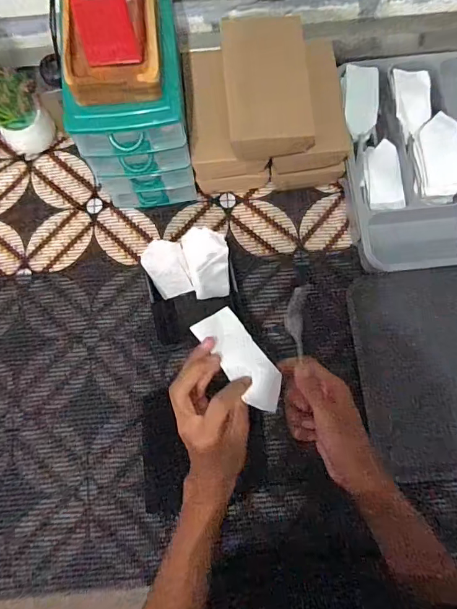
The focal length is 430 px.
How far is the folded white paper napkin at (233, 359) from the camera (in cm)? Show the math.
Edge pixels: (204, 318), (275, 412)
Physical size ~ 11.6 cm
Size in pixels = sqrt((275 - 204)**2 + (412 - 318)**2) = 118 px
Distance from the camera = focal length * physical size / size in pixels = 430 * 11.6 / 118 = 42.3 cm
